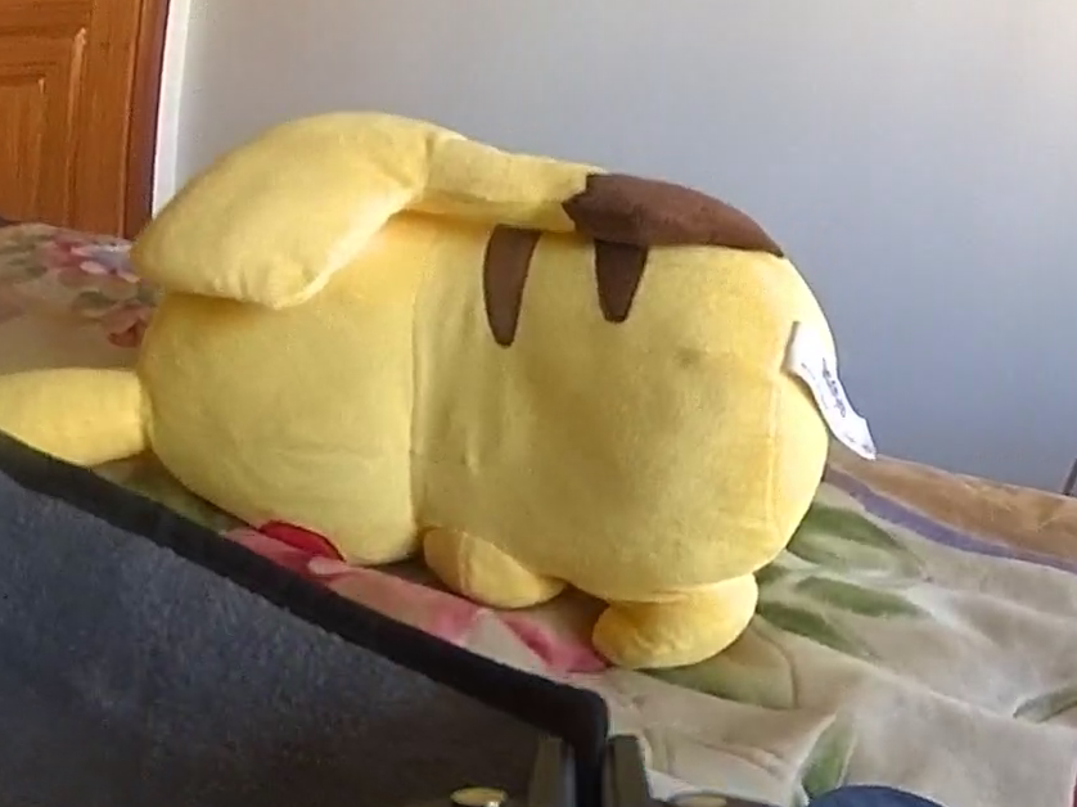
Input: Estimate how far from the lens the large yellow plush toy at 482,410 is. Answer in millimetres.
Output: The camera sees the large yellow plush toy at 482,410 at a depth of 437 millimetres.
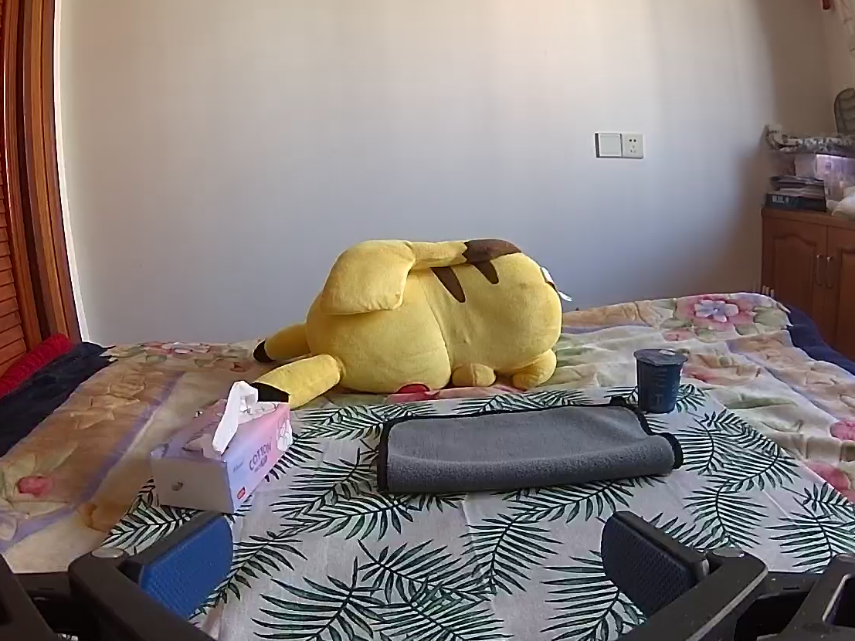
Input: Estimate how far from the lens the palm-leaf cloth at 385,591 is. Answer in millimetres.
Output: The camera sees the palm-leaf cloth at 385,591 at a depth of 379 millimetres.
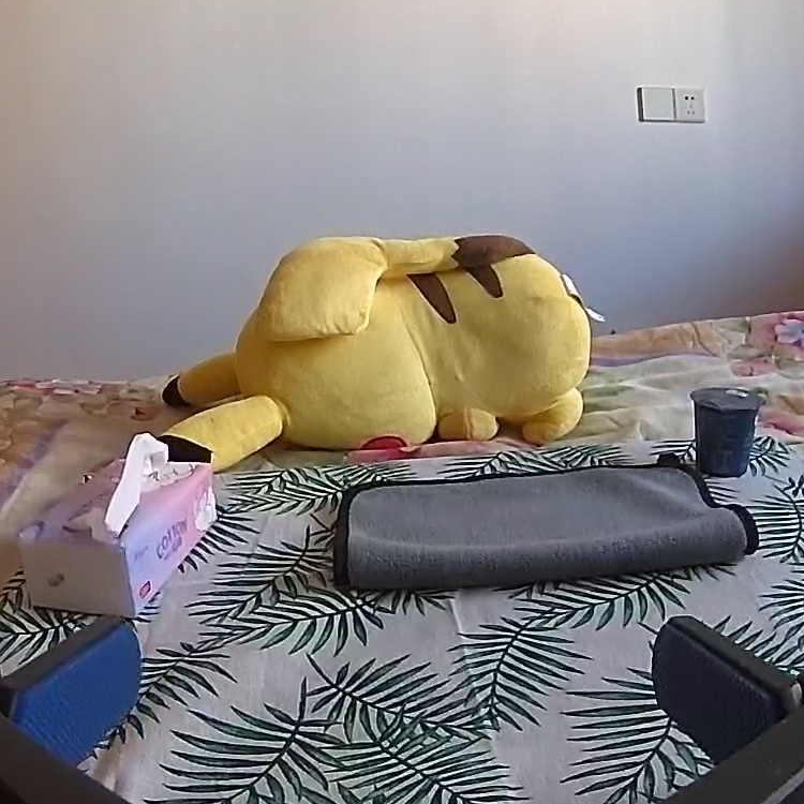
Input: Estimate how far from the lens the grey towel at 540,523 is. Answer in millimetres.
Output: The camera sees the grey towel at 540,523 at a depth of 567 millimetres.
